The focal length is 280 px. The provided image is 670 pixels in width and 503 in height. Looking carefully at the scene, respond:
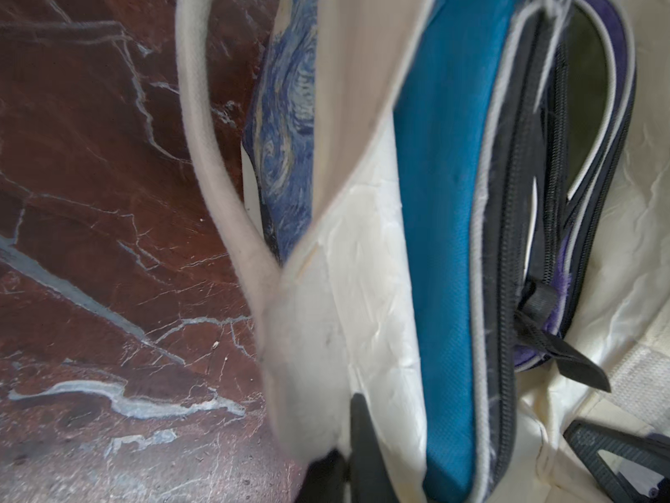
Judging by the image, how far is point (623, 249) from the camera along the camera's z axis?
0.182 m

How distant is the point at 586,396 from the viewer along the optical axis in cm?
17.1

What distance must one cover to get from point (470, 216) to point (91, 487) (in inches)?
9.29

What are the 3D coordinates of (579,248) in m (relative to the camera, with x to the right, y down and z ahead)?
(0.165, -0.002, 0.184)

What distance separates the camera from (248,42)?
8.89 inches

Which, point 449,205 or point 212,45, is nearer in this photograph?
point 449,205

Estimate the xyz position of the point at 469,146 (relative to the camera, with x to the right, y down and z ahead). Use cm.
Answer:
(3.9, -2.8, 8.0)

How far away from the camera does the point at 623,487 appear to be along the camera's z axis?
0.160 metres

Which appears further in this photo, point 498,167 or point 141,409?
point 141,409

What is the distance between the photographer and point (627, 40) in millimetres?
156

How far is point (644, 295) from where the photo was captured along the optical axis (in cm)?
17.5

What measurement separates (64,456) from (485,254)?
0.229 meters

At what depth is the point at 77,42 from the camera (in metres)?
0.163

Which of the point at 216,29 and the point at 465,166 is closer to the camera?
the point at 465,166

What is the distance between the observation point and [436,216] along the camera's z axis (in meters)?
0.088

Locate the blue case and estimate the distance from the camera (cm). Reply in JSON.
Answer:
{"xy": [441, 261], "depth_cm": 8.9}

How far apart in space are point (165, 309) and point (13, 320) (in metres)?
0.065
